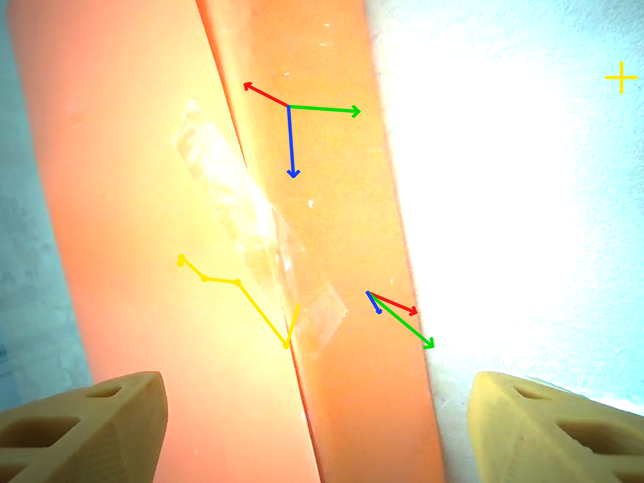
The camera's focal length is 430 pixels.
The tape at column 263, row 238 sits eleven centimetres from the camera.
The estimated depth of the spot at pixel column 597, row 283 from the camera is thirteen centimetres.
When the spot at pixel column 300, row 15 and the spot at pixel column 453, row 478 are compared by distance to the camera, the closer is the spot at pixel column 300, row 15.
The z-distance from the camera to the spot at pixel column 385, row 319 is fifteen centimetres.
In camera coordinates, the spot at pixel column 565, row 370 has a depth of fourteen centimetres.
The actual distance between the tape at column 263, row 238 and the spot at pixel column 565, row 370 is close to eleven centimetres.
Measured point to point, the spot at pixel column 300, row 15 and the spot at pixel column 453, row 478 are eighteen centimetres apart.
